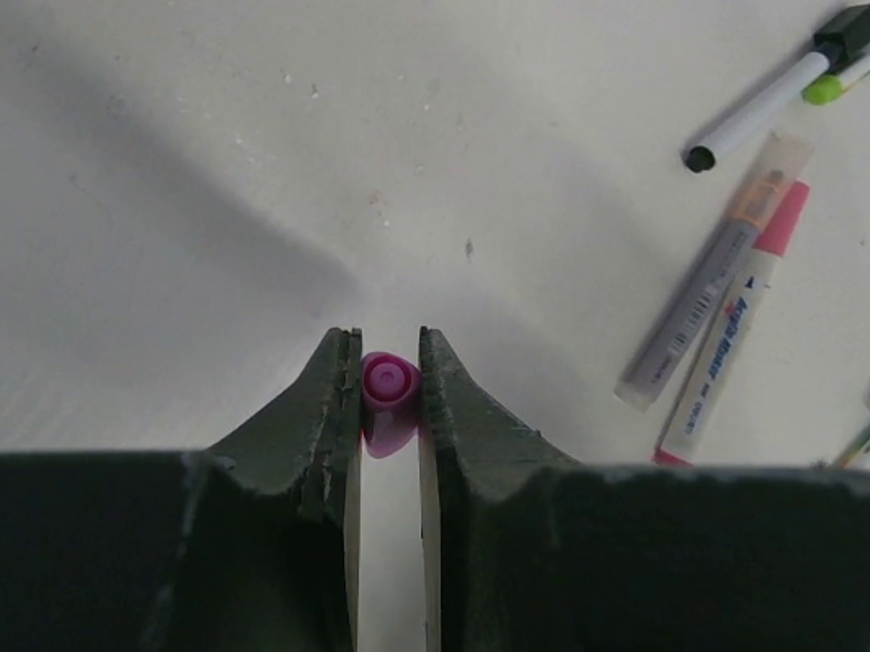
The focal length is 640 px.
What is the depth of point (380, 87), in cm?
17.1
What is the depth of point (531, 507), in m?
0.04
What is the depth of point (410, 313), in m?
0.19
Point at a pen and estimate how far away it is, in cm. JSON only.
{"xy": [839, 41], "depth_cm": 23.9}
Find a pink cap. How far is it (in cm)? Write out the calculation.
Position in the image: (774, 241)
Edges: (768, 251), (797, 182)
Span in the image = sqrt((797 - 768)^2 + (251 - 182)^2) = 75 px
True span ≈ 2.9 cm
Distance from the camera = focal length * true span / span in the image = 640 * 2.9 / 75 = 24.7 cm
